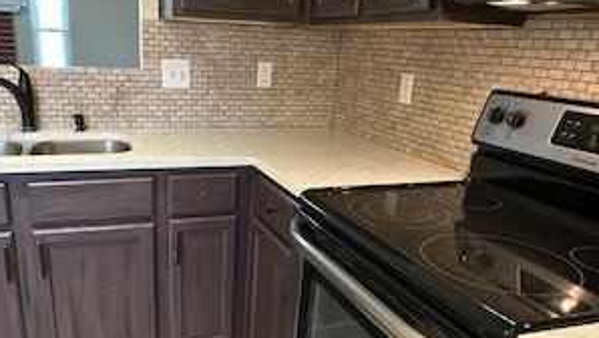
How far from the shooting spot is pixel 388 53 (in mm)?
2259

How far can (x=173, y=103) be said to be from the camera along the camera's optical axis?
239cm

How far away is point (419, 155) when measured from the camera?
6.76ft

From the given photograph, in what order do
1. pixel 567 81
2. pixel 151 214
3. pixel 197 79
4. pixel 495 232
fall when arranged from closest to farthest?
pixel 495 232 → pixel 567 81 → pixel 151 214 → pixel 197 79

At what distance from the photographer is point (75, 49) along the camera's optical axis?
16.7 ft

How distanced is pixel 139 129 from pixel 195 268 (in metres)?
0.74

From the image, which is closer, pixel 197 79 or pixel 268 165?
pixel 268 165

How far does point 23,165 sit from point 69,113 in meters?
0.65

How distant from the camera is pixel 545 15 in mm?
1620

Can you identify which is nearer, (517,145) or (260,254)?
(517,145)

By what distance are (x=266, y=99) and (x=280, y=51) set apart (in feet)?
0.74

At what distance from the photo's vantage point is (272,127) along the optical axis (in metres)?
2.59

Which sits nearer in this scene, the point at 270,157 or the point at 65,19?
the point at 270,157

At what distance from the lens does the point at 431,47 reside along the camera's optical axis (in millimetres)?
2019

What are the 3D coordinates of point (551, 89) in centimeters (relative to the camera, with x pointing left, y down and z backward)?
(-68, -21, -158)

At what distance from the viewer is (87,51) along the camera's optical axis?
5089 millimetres

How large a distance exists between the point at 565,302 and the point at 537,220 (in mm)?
500

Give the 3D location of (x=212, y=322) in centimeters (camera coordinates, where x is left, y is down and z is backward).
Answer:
(35, 61, -204)

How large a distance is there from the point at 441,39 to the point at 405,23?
338 millimetres

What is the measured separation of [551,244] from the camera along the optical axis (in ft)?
4.05

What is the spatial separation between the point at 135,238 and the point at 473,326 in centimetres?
129

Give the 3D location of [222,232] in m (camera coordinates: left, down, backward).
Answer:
(0.29, 0.24, -1.95)

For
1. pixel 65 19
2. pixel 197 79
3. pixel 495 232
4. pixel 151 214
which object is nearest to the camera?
pixel 495 232
